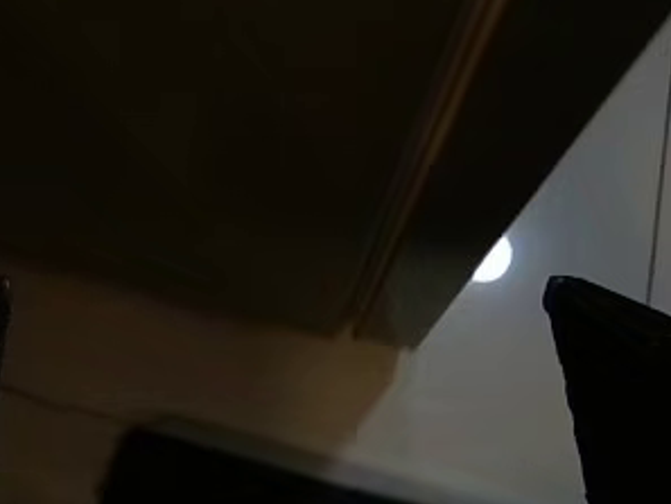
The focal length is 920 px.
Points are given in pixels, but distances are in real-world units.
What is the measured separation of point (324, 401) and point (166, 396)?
0.451 feet

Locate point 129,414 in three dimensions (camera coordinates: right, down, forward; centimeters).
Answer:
(-18.0, 14.1, 78.2)

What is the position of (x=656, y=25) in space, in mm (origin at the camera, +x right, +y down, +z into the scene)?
(100, -71, 294)

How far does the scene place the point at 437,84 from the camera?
36.0 centimetres

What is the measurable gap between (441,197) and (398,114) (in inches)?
3.20

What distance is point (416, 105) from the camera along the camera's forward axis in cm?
37.7

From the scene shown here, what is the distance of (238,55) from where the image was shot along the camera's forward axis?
0.368 metres

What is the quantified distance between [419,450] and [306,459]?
95 millimetres

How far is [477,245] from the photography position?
0.511m

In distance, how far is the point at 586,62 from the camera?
1.060ft

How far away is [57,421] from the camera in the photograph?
30.47 inches

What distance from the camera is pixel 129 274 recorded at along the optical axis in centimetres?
76.6

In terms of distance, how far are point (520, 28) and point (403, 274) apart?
0.969 ft

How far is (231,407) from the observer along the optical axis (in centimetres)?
79.0

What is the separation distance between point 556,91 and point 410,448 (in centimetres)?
49.8

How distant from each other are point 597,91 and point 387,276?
0.931ft

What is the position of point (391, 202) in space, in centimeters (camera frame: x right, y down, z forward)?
(2.8, -2.7, 48.0)

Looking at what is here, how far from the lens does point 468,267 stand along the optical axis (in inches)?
21.83
